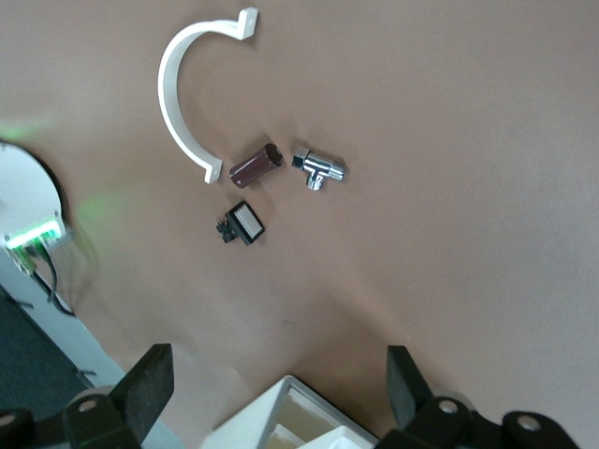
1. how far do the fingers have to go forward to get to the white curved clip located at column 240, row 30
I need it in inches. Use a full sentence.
Along where the gripper points, the separation between its tips and the white curved clip located at column 240, row 30 is 8.3 in.
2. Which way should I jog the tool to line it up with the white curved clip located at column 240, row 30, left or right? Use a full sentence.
Compared with the jaws, the white curved clip located at column 240, row 30 is off to the left.
